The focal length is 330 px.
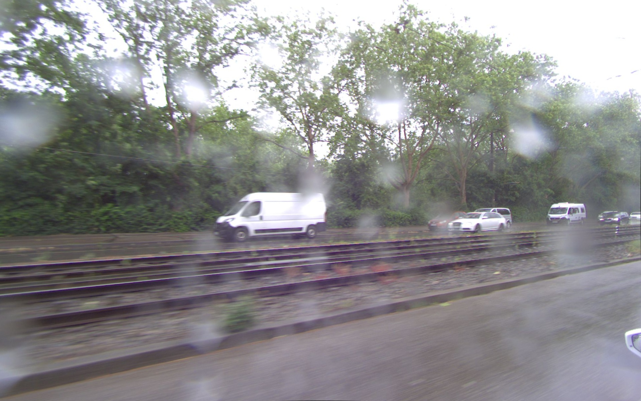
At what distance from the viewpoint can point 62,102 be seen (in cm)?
1721

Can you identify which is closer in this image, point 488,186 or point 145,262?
point 145,262

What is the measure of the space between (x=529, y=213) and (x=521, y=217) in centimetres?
202

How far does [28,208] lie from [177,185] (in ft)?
23.2

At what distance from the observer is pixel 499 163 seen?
41294 millimetres

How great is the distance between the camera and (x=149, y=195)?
1986cm

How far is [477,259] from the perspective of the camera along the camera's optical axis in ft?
28.1

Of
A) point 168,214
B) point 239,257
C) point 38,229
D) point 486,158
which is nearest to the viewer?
point 239,257

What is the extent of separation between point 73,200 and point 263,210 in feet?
33.8

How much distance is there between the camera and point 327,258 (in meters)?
8.52

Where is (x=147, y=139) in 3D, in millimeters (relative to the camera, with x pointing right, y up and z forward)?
(-10606, 3682, 19913)

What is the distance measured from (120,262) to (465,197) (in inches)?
1571

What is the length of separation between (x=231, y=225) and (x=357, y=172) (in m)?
17.3

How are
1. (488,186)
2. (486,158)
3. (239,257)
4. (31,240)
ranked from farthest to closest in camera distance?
(486,158)
(488,186)
(31,240)
(239,257)

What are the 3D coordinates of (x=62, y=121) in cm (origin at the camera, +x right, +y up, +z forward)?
(-1356, 407, 1710)

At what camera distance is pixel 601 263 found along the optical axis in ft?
27.9

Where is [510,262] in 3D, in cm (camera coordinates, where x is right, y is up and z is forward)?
(488, -150, 855)

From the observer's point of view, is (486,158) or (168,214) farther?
(486,158)

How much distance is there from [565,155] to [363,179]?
32.3m

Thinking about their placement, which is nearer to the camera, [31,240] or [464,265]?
[464,265]

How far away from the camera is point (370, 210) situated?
92.8 feet

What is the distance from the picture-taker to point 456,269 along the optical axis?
7509mm

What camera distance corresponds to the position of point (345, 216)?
88.7ft
